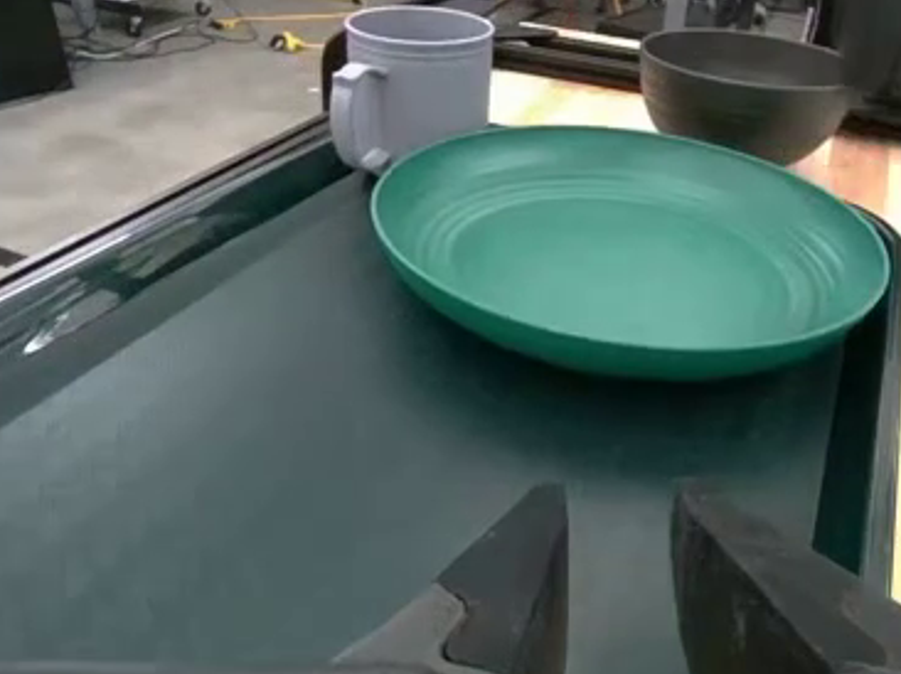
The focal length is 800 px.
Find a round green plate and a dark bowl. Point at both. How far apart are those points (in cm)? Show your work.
Round green plate: pixel (633, 252), depth: about 43.3 cm
Dark bowl: pixel (742, 89), depth: about 48.0 cm
Gap in the image plane: about 12.7 cm
Depth gap = 48.0 - 43.3 = 4.7 cm
Total distance = sqrt(gap in the image plane^2 + depth gap^2) = sqrt(12.7^2 + 4.7^2) = 13.5 cm
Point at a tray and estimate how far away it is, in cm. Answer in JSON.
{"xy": [163, 461], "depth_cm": 28.1}
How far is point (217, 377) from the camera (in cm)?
32.2
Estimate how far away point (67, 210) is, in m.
2.154
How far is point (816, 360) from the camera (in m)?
0.369
